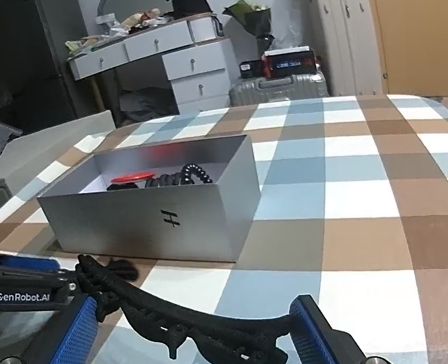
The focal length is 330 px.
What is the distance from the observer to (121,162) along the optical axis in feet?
1.112

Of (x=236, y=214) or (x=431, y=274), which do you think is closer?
(x=431, y=274)

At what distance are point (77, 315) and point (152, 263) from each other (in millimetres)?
161

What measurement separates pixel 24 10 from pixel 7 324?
2206mm

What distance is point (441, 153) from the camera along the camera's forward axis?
1.030 feet

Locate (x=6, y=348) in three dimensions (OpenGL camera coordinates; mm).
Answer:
(-162, -123, -181)

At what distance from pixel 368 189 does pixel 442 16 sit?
2.290 m

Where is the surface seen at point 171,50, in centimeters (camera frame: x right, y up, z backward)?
(-27.7, 74.2, -170.1)

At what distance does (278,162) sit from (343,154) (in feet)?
0.254

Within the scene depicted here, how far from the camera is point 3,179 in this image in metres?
0.464

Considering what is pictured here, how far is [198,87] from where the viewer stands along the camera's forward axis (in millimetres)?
1791

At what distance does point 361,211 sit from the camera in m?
0.254

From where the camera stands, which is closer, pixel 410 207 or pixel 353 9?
pixel 410 207

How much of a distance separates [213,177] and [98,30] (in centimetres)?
234.1

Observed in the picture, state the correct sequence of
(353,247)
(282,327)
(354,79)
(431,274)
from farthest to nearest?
(354,79) → (353,247) → (431,274) → (282,327)

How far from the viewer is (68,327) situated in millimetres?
83

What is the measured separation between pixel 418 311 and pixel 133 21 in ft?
6.690

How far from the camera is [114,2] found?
1958 mm

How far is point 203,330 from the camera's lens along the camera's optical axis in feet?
0.342

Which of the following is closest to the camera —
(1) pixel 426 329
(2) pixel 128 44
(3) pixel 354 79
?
(1) pixel 426 329

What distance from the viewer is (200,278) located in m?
0.224

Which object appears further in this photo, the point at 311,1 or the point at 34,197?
the point at 311,1

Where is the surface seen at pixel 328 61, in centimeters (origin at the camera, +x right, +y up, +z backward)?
(54.7, 63.2, -155.0)
